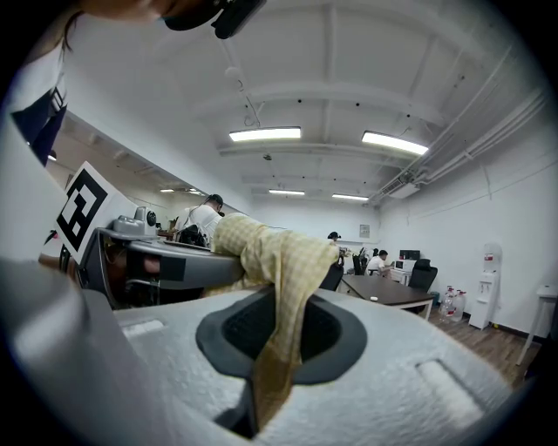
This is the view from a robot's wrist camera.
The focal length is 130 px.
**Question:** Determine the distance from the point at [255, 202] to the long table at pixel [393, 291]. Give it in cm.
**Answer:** 608.2 centimeters

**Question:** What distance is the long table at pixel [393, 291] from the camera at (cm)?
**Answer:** 116.4 centimeters

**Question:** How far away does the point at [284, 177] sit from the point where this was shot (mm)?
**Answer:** 5018 millimeters

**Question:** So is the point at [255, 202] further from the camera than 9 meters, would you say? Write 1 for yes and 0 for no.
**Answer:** 0

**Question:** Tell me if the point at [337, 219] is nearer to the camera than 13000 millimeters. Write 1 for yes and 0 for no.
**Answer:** 1

